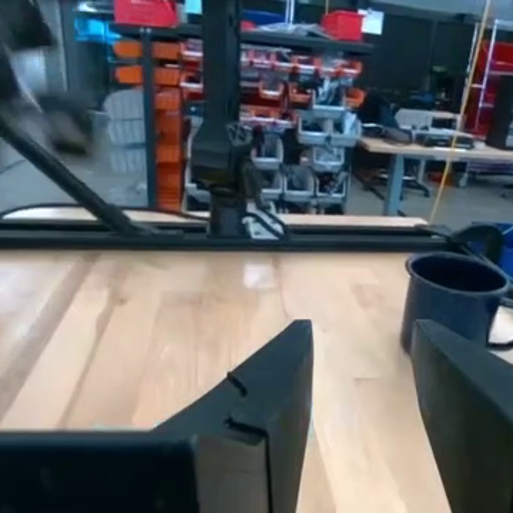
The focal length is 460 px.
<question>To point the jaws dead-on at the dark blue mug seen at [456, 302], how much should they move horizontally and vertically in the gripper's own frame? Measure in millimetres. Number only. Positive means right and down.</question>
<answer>+117, +130</answer>
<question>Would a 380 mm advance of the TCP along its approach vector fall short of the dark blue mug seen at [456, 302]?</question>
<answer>no</answer>
